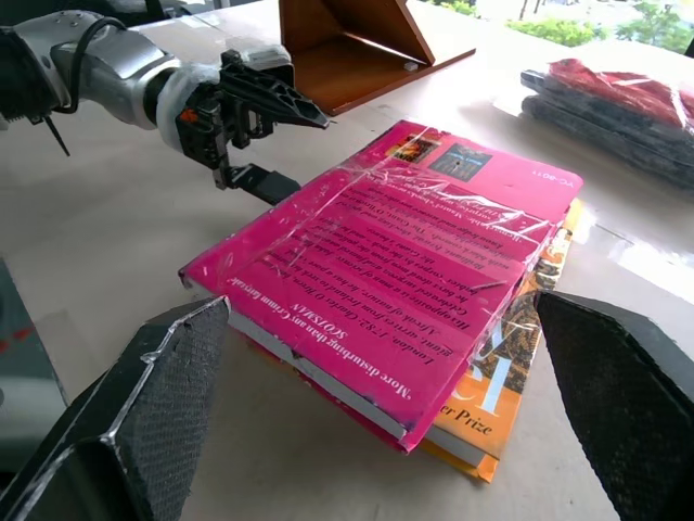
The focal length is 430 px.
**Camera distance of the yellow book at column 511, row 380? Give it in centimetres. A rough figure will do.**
The distance from the camera to the yellow book at column 511, row 380 is 22 centimeters.

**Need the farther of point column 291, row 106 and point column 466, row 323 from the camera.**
Between point column 291, row 106 and point column 466, row 323, the more distant from the lens is point column 291, row 106.

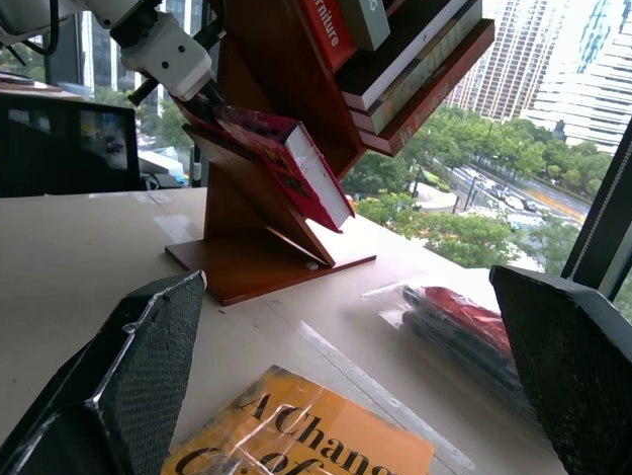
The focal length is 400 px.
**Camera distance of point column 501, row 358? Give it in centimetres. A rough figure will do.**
The distance from the camera to point column 501, row 358 is 38 centimeters.

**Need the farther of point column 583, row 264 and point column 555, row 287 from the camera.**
Between point column 583, row 264 and point column 555, row 287, the more distant from the lens is point column 583, row 264.

